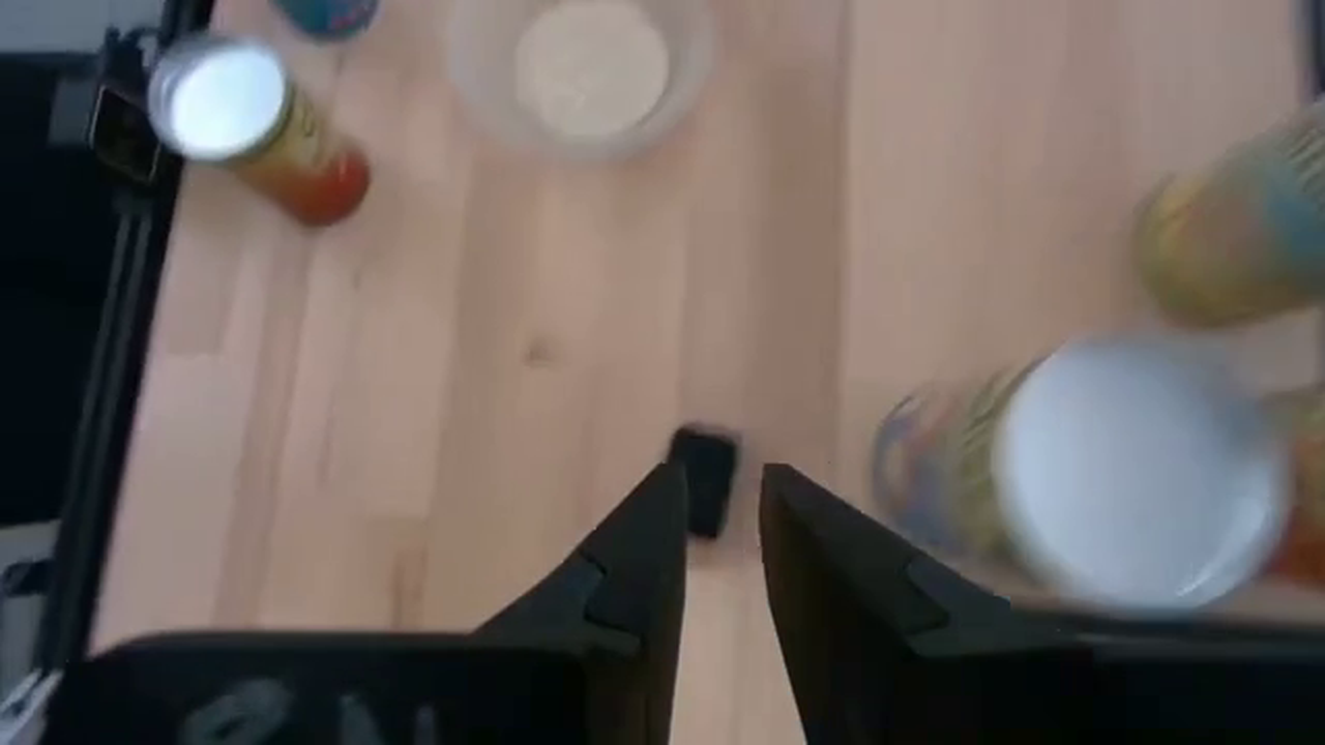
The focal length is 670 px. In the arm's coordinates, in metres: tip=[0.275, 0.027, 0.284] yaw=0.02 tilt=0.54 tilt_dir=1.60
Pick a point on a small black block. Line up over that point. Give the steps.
Small black block: pixel (704, 477)
Going straight down, the gripper lands at: (679, 489)
Gap right in the picture ≈ 0.014 m
Gap up in the picture ≈ 0.008 m
Picture right, in the arm's axes = (cos(yaw), sin(yaw)) = (cos(0.02), sin(0.02)) = (1.000, 0.020)
Picture up, in the arm's axes = (-sin(yaw), cos(yaw)) = (-0.020, 1.000)
Move = gap right × picture right + gap up × picture up = 0.014 × (1.000, 0.020) + 0.008 × (-0.020, 1.000) = (0.014, 0.008) m
Goal = tip + move = (0.275, 0.027) + (0.014, 0.008) = (0.289, 0.035) m
Length of the move = √(0.014² + 0.008²) = 0.016 m
Lined up to begin with (within 0.02 m)? 0.016 < 0.02, so yes
